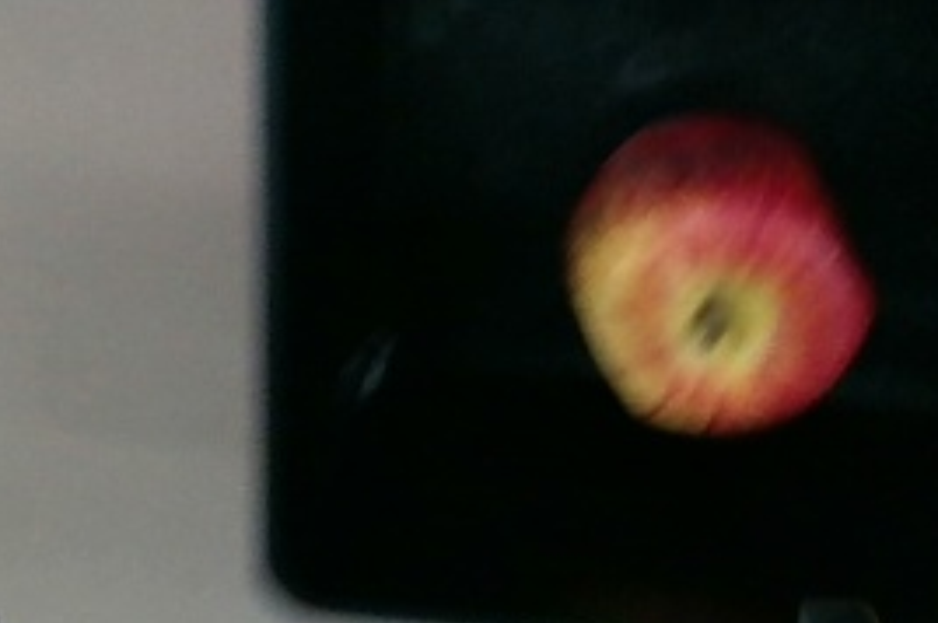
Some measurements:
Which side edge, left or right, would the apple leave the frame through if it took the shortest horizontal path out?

right

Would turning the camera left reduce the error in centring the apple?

no

